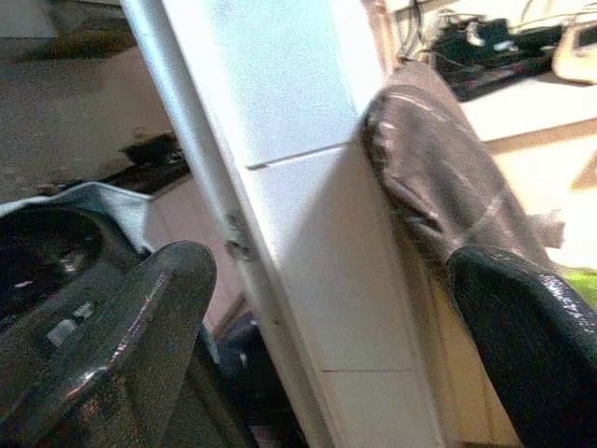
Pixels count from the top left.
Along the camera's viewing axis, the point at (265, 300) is 448 mm out.
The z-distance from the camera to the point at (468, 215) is 219 mm.
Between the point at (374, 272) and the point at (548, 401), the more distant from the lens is the point at (374, 272).
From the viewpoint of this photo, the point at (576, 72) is 587 mm away.
